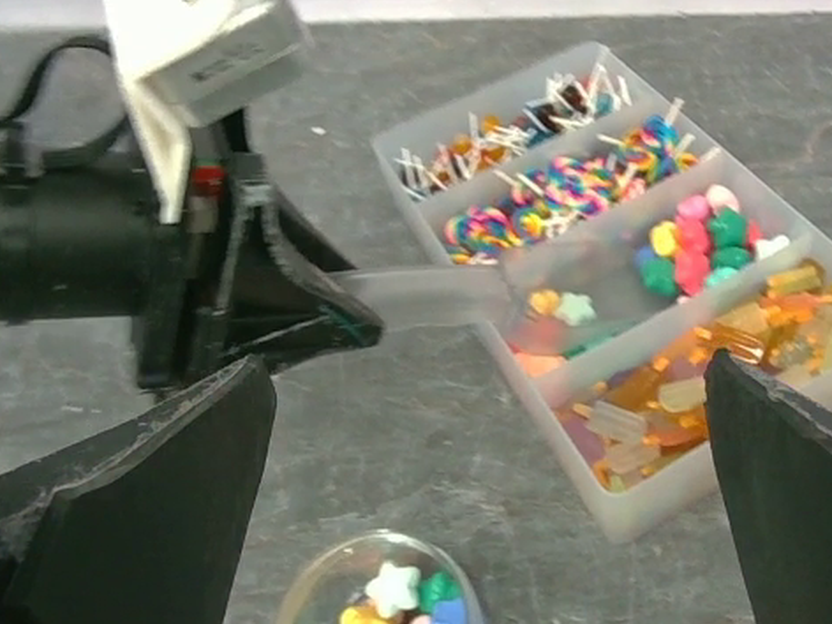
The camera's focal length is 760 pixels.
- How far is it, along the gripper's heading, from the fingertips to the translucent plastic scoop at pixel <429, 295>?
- 12.9 cm
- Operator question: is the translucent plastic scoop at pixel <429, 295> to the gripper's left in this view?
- yes
